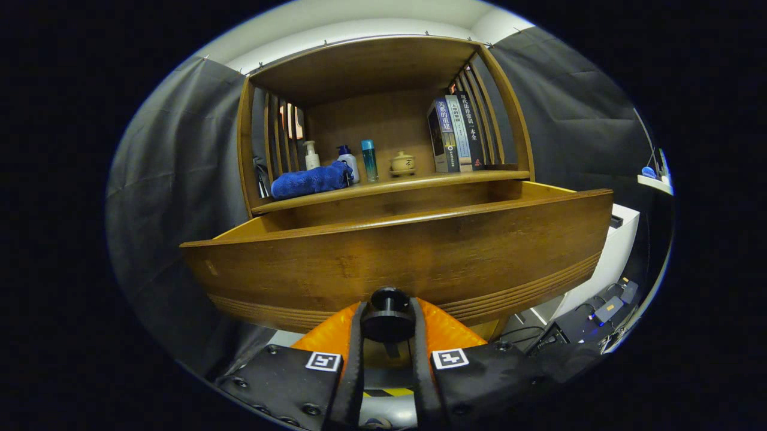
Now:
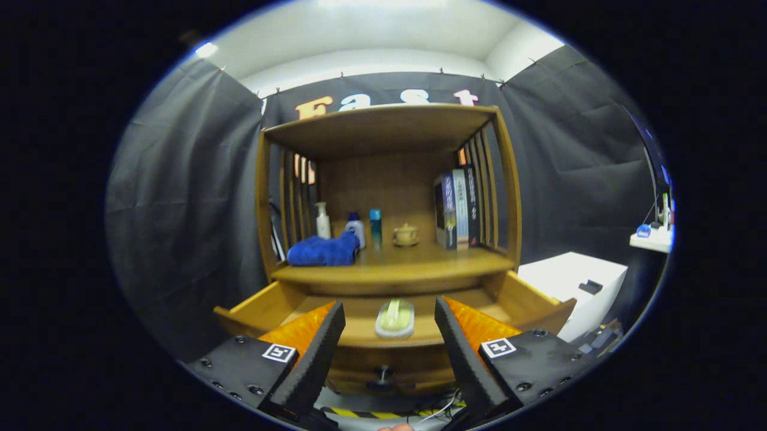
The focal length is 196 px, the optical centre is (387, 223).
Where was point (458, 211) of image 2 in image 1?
[456, 132]
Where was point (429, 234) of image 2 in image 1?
[428, 164]
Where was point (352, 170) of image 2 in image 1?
[340, 111]
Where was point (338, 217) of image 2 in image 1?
[329, 157]
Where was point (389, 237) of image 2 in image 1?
[385, 169]
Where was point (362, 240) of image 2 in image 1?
[355, 172]
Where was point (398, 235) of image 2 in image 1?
[394, 163]
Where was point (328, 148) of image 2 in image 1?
[313, 88]
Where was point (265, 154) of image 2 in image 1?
[250, 93]
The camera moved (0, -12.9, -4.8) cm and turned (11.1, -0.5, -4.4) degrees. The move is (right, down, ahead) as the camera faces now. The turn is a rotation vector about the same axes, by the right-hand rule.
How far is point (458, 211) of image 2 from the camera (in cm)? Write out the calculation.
Same point in image 1: (456, 132)
Lens distortion: too large to triangulate
Depth ≈ 53.7 cm
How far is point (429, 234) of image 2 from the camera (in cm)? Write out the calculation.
Same point in image 1: (428, 164)
Lens distortion: too large to triangulate
Depth ≈ 73.5 cm
